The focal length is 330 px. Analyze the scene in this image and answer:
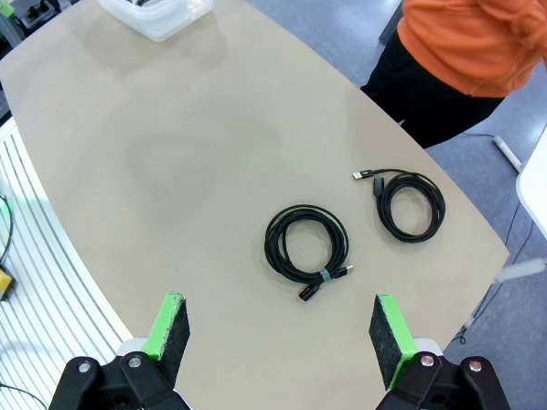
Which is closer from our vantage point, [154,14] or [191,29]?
[154,14]

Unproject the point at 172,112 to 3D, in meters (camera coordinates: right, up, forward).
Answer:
(-0.188, 0.175, 0.582)

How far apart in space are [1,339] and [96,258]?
0.436 m

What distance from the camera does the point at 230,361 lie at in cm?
45.4

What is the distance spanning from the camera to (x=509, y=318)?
4.453 feet

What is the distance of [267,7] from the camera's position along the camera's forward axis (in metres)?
1.932

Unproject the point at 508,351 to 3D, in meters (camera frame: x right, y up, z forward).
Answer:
(1.243, -0.756, 1.297)

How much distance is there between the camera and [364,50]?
1.835 m

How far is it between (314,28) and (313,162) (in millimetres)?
1695

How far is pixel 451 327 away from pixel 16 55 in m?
1.189

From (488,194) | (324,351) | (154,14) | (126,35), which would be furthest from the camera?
(488,194)

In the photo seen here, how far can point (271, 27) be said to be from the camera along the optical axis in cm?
66.7

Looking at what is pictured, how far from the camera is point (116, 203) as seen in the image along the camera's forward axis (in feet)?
1.709

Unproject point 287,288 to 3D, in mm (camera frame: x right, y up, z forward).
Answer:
(22, -128, 494)

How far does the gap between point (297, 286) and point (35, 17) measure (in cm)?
279.4

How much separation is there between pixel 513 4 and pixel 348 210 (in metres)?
0.468

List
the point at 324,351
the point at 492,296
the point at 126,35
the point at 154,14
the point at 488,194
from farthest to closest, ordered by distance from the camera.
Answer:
the point at 488,194
the point at 492,296
the point at 126,35
the point at 154,14
the point at 324,351

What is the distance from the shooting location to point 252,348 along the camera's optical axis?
462mm

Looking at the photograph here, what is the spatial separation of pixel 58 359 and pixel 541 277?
2220 millimetres

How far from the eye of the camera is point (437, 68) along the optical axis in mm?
622

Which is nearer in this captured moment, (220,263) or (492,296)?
(220,263)

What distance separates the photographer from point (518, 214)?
1534mm

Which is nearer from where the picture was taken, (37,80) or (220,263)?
(220,263)
